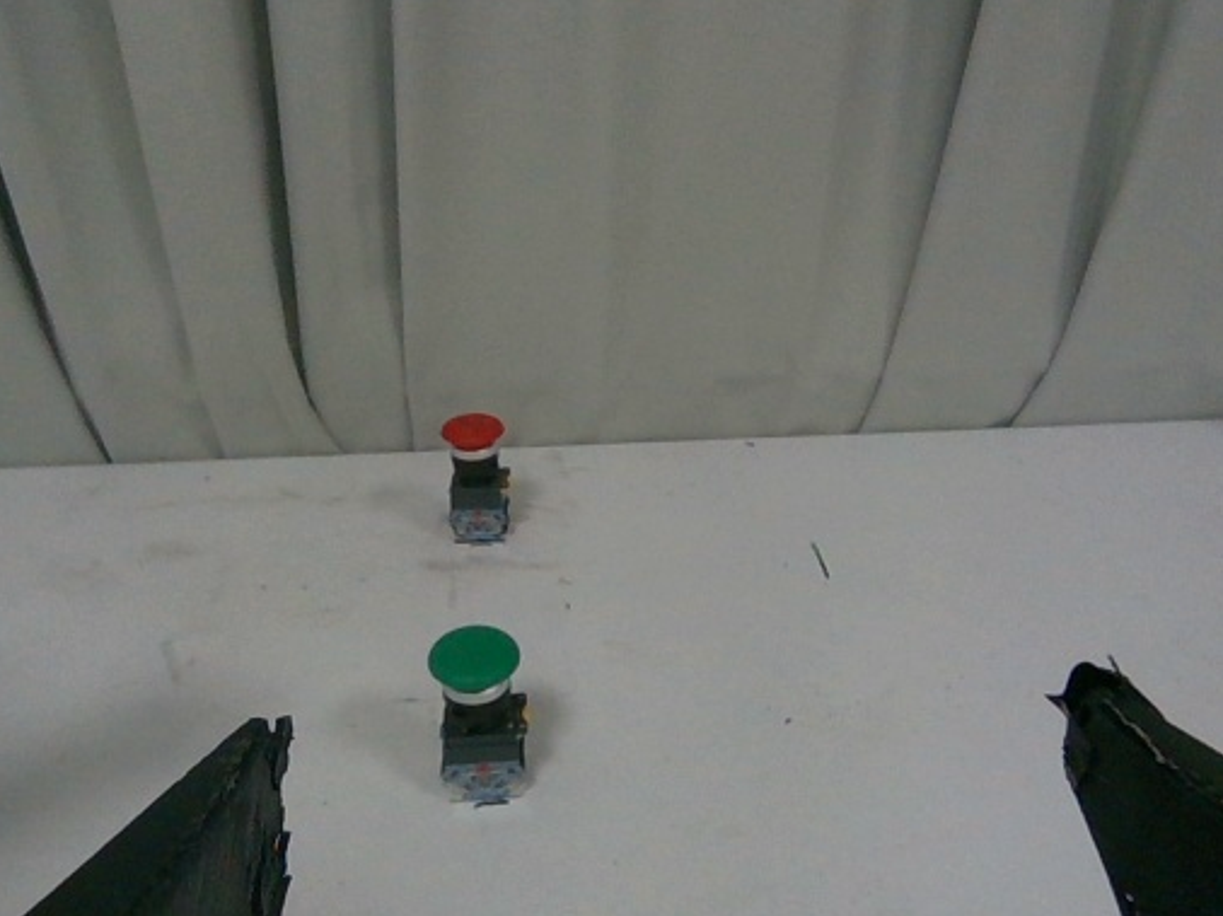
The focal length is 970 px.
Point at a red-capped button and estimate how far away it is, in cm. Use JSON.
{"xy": [470, 433], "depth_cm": 58.2}
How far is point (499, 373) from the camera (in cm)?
67.4
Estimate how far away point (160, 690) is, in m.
0.501
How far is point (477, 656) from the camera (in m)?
0.400
